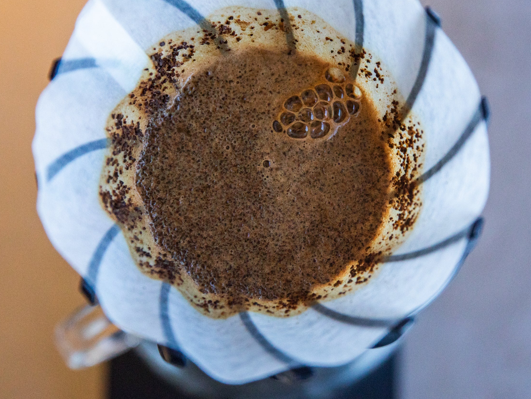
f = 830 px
Q1. Quick check: width of the wet coffee slurry near x=261, y=164?
1: 5.7 in
2: 3.5 in
A1. 2

Q2. How long does the foam bubble cluster near x=319, y=107 measure from end to end?
1: 1.1 in
2: 2.2 in
A2. 1

Q3. Find the real distance, not the image one, between the wet coffee slurry near x=261, y=164 and the foam bubble cluster near x=319, y=107.
1: 0.9 in
2: 1.6 in
A3. 1

